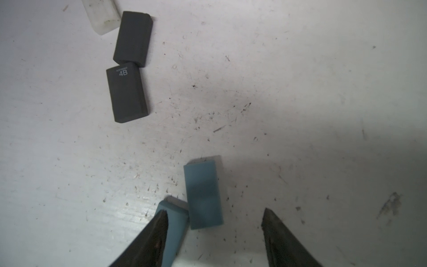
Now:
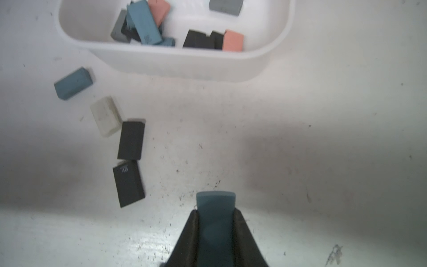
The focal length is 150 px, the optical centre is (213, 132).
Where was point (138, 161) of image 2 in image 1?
[142, 68]
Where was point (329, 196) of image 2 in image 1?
[390, 134]
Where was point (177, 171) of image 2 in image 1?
[194, 86]
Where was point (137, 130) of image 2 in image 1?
[142, 23]
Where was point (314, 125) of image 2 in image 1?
[379, 47]
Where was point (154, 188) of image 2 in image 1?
[162, 105]
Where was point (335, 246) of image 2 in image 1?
[393, 194]
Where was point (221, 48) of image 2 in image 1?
out of view
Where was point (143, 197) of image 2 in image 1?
[146, 114]
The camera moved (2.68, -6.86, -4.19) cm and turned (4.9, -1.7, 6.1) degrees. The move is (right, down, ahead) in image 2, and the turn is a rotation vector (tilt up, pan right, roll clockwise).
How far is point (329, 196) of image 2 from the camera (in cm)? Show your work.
Match in image 1: (390, 134)
Lens distortion: small
Corrected for the turn = (390, 134) rotated by (-4.9, 1.7, -6.1) degrees = (401, 127)
Parallax in x = 401 - 329 = 72 px
Pixels from centre = 401 - 213 = 188 px
Depth = (focal length * move right - pixels from centre * move ahead) / parallax = (150 * 2.68 - 188 * (-4.19)) / 72 = (402 - (-787.72)) / 72 = 1189.72 / 72 = 16.5 cm
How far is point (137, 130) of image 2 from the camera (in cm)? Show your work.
Match in image 1: (142, 23)
Lens distortion: small, but non-square pixels can throw off triangulation
Estimated depth ≈ 18.5 cm
